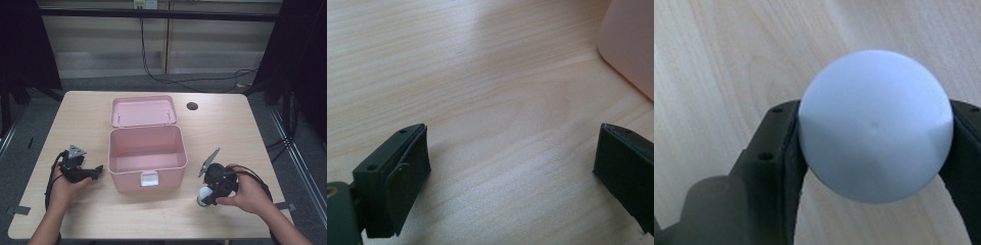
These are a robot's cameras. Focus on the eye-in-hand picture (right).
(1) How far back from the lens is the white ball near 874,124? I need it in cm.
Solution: about 8.7 cm
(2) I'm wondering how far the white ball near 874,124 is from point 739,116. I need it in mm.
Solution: about 83 mm
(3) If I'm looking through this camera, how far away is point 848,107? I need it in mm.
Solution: about 88 mm
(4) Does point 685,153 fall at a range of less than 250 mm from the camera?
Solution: yes
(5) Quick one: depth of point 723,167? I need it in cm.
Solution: about 15.7 cm
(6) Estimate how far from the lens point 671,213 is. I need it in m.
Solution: about 0.162 m
